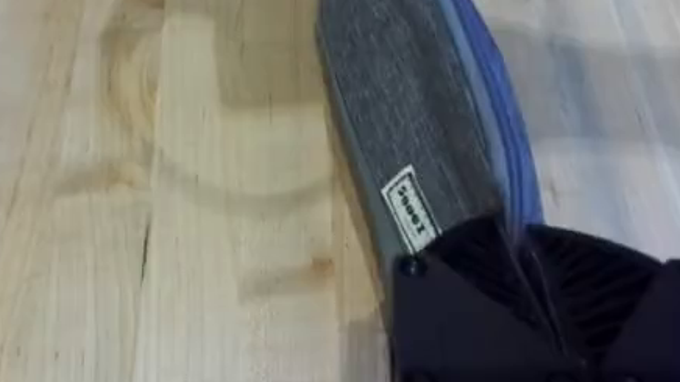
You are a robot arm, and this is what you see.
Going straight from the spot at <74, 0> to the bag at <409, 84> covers 22.9 cm.
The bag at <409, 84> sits 23.3 cm from the camera.
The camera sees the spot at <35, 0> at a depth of 34.9 cm.
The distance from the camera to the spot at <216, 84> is 32.5 cm.
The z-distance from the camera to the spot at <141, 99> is 31.9 cm.
